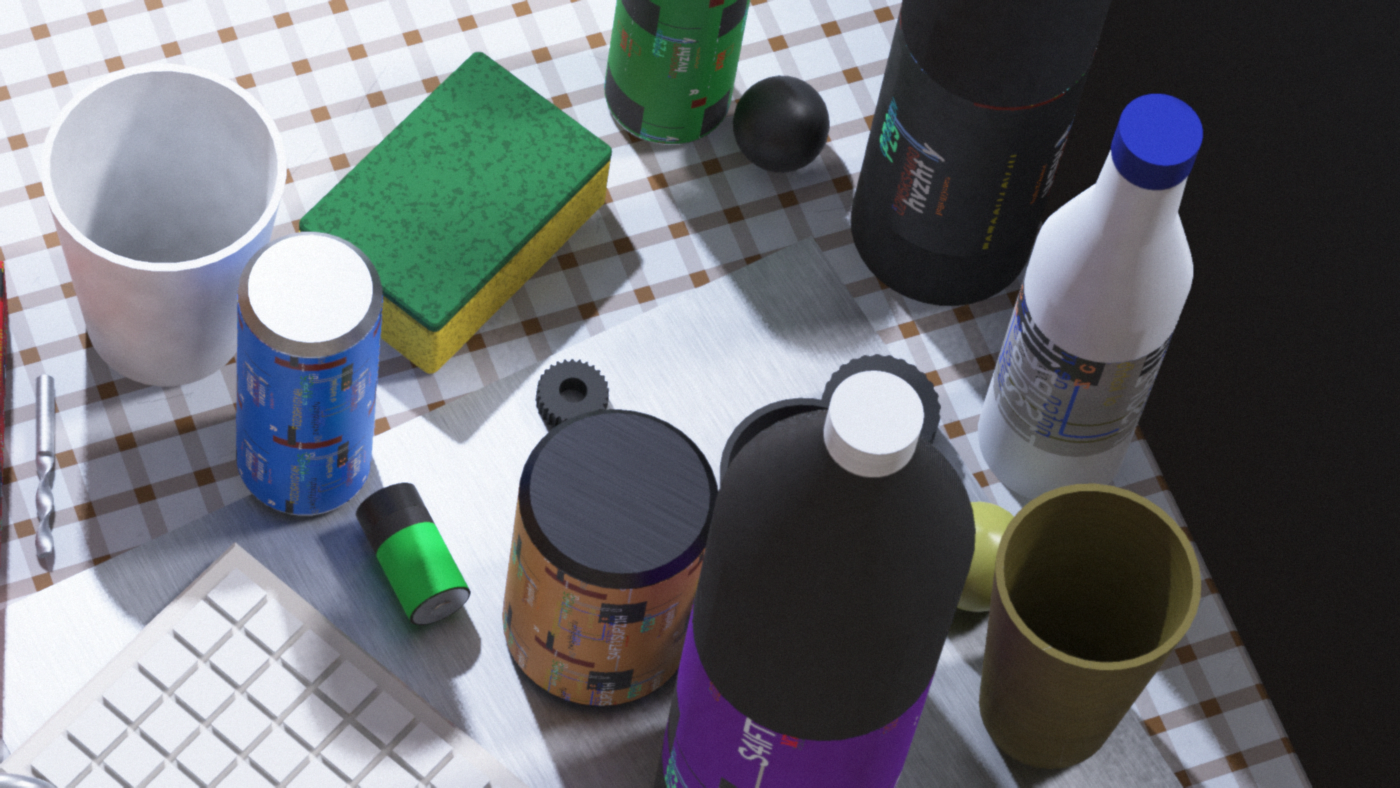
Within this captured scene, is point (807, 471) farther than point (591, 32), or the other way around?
point (591, 32)

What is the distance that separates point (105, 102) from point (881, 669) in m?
0.41

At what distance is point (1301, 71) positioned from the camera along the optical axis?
83.52 inches

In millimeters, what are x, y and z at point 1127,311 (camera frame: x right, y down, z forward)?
(158, -30, 1601)

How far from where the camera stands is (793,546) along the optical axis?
141.5 cm

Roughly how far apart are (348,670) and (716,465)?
0.18 metres

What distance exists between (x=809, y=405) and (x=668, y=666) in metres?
0.12

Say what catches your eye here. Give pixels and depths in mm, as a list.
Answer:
- ball (781, 124): 1758 mm

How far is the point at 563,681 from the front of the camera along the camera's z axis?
5.404 feet

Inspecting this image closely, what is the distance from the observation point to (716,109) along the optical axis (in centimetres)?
177.7

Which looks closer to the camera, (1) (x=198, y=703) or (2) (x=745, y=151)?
(1) (x=198, y=703)

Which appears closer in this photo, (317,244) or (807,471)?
(807,471)

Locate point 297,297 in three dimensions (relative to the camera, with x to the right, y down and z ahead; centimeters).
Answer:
(-14.7, -3.5, 158.5)

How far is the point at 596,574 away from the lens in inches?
61.82

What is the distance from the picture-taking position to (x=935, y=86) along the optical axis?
1641 millimetres

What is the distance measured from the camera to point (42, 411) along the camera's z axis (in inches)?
66.75

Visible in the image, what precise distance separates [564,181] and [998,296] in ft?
0.61

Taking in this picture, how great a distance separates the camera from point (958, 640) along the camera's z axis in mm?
1693
